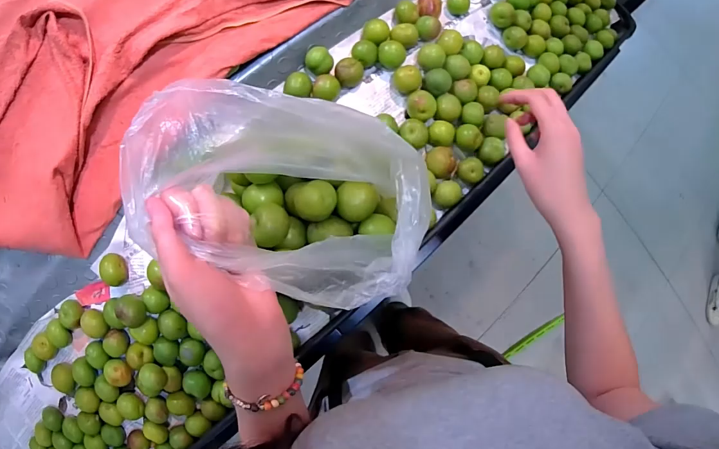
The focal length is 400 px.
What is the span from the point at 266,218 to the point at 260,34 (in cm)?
24.6

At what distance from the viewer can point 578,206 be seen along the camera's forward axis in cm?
30.5

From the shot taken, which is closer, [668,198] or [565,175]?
[565,175]

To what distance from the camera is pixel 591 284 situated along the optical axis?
31.0 centimetres

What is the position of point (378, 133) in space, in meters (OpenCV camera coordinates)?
(0.012, -0.060, 0.257)

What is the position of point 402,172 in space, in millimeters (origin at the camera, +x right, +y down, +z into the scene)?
(30, -37, 280)

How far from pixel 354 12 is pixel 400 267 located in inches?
14.73

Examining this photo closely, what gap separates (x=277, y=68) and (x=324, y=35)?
78mm

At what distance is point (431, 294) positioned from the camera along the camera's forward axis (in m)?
1.459

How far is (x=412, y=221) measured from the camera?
27.5 cm

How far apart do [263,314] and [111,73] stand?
0.335m

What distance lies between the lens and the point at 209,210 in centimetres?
22.7

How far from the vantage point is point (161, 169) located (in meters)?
0.216

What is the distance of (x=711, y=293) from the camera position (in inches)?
59.68

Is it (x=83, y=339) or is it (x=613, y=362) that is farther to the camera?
(x=83, y=339)

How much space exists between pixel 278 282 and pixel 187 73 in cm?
29.9

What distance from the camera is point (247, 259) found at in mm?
242

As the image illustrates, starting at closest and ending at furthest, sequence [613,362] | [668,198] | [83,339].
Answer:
[613,362], [83,339], [668,198]

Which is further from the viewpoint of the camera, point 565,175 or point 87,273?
point 87,273

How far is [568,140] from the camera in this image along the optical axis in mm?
303

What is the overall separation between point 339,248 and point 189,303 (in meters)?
0.120

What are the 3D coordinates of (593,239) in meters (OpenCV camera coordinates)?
(0.205, 0.015, 0.307)

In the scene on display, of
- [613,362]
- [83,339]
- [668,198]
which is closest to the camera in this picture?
[613,362]
